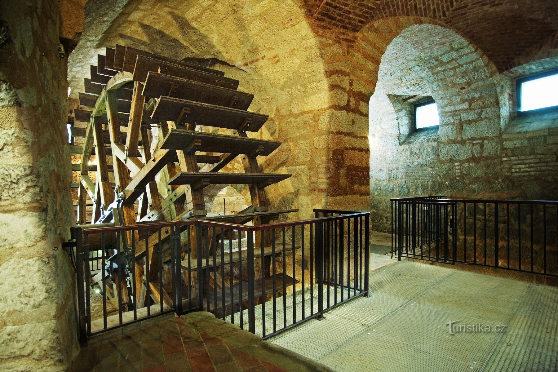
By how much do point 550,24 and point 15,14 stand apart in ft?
21.2

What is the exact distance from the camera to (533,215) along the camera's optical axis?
513 centimetres

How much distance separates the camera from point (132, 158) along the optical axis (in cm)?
391

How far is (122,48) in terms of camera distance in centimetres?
348

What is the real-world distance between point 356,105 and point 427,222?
3021 millimetres

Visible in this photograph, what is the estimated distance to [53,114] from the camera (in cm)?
182

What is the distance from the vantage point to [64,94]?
6.64 ft

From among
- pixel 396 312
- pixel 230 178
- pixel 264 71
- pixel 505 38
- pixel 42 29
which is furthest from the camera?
pixel 505 38

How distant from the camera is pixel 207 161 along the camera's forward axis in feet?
14.5

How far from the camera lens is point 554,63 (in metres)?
5.12

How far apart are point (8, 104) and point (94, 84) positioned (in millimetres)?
3367

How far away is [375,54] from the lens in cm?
405

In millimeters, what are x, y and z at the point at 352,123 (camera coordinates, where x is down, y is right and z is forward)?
(-758, 895, 3830)

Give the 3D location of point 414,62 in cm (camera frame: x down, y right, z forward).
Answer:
(-231, 253, 588)

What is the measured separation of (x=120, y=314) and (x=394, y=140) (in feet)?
22.4

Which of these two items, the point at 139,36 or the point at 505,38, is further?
the point at 505,38

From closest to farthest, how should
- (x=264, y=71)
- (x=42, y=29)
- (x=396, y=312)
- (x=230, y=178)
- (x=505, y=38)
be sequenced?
1. (x=42, y=29)
2. (x=396, y=312)
3. (x=230, y=178)
4. (x=264, y=71)
5. (x=505, y=38)

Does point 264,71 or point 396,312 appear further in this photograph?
point 264,71

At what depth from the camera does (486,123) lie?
5688 millimetres

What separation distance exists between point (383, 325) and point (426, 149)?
203 inches

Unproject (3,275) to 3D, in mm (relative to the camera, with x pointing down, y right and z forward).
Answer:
(431, -1335, 1520)

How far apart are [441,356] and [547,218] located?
435cm

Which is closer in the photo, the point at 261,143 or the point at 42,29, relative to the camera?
the point at 42,29
